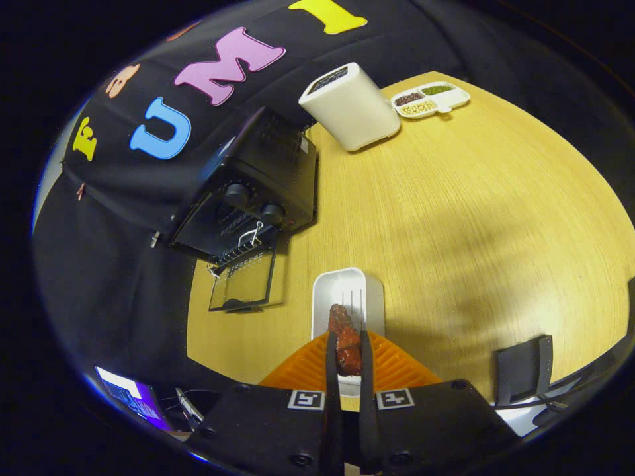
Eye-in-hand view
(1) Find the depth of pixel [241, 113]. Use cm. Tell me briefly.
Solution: The depth is 64.3 cm.
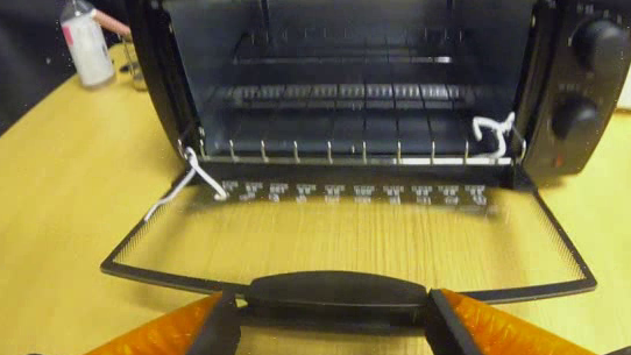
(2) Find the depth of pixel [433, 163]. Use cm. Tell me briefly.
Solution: The depth is 25.3 cm.
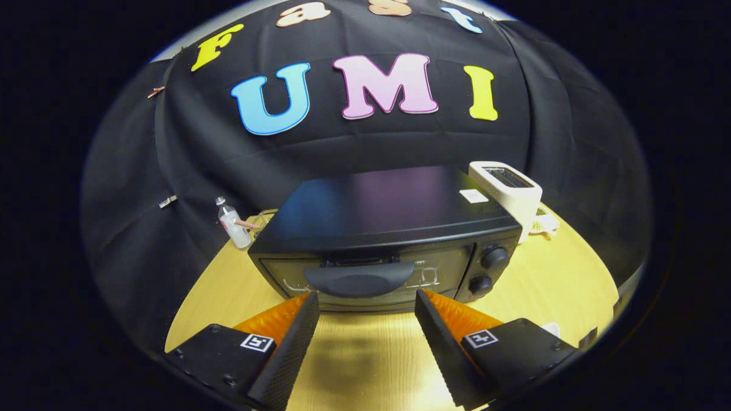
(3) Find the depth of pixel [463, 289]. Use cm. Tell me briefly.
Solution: The depth is 23.0 cm.
